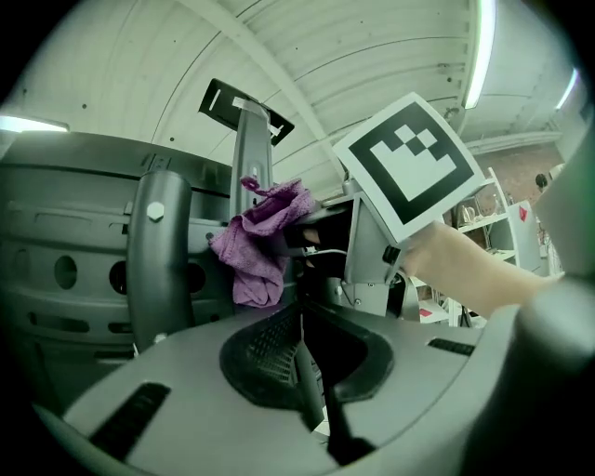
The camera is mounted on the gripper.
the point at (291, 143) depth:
157.0 cm.
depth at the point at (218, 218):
24.6 cm.
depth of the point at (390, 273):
8.7 cm.
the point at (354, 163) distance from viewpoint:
8.4 cm.
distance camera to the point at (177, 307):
7.6 cm.
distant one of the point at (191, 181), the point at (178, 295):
The point at (191, 181).
